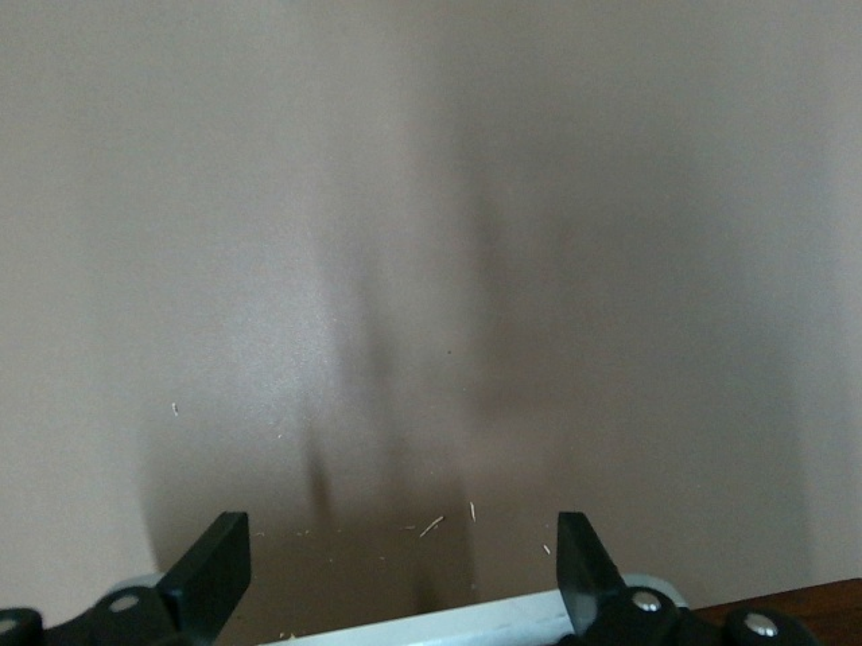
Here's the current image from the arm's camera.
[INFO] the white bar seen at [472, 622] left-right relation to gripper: right
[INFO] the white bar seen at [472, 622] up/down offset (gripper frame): down: 2.1 centimeters
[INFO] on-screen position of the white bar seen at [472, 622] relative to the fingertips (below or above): below
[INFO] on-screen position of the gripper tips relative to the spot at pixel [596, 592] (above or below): above
